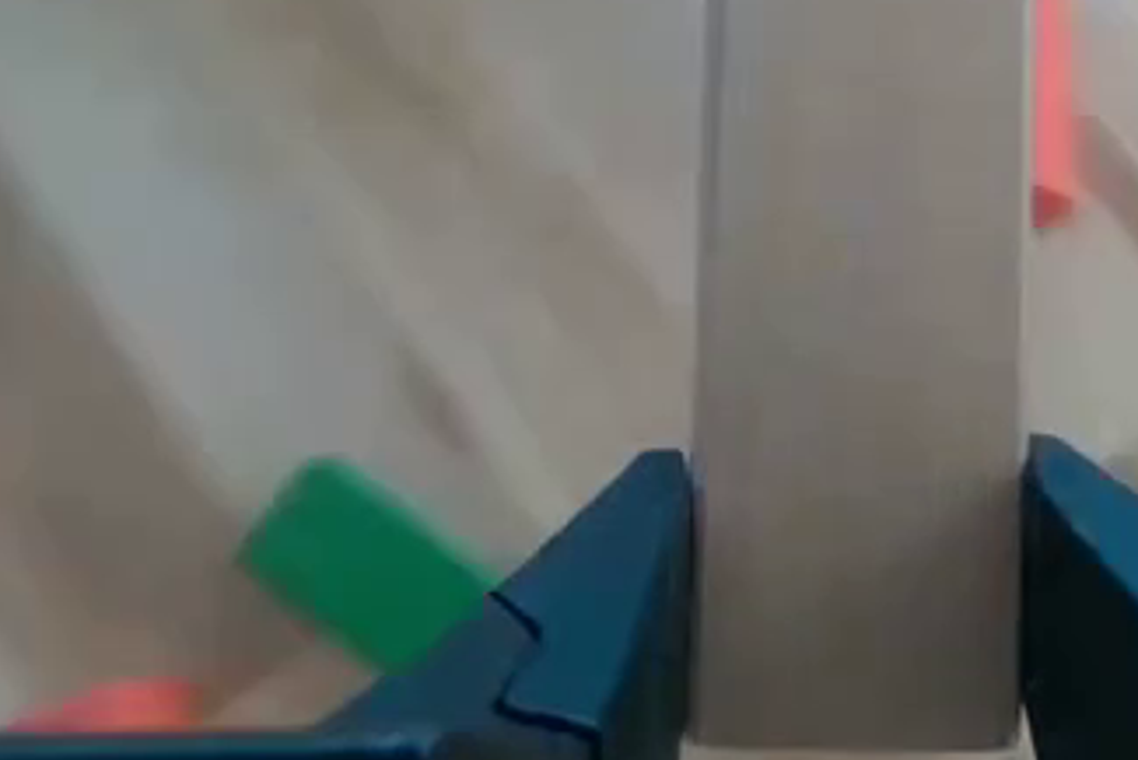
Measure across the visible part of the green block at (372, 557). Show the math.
Actual size ≈ 2.4 cm
Endpoints: (319, 626), (410, 510)
Size in the image = sqrt((410 - 319)^2 + (626 - 510)^2) = 147 px
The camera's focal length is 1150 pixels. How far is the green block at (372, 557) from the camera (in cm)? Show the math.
Distance from the camera = focal length * actual size / size in the image = 1150 * 2.4 / 147 = 18.8 cm
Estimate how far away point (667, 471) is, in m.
0.100
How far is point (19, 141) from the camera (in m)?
0.223
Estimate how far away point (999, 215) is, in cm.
10.5
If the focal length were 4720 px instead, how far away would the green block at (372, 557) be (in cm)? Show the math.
Distance from the camera = focal length * actual size / size in the image = 4720 * 2.4 / 147 = 77.1 cm
